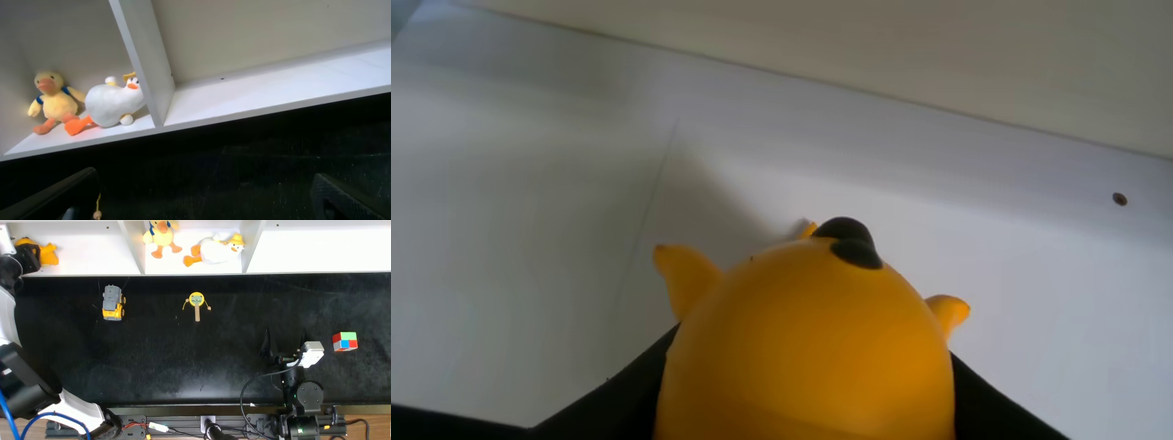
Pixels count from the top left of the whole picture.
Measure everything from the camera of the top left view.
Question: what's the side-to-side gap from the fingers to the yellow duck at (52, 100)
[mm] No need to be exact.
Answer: Left by 304 mm.

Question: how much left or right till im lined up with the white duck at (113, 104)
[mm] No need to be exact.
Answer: Left by 140 mm.

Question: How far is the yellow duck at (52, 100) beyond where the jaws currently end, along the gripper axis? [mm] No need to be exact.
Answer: 300 mm.

